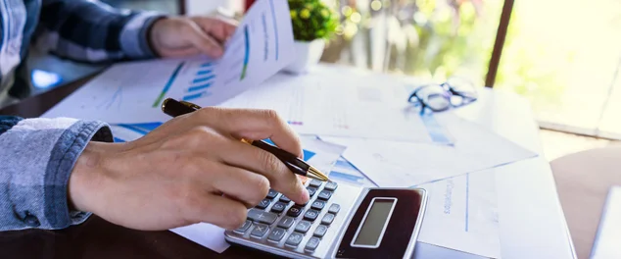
Estimate depth: the pen @ x=263, y=145.
=> 0.545 metres
distance camera the white document with chart @ x=344, y=106
=> 0.764 metres
the camera and pixel x=17, y=185 more than 0.2 metres apart? Return a boolean.
=> true
Find the distance between pixel x=324, y=20 and the camera.
=> 0.837 metres
Distance, the pen @ x=263, y=145 to the white document with chart @ x=344, y=106?
=> 0.234 metres
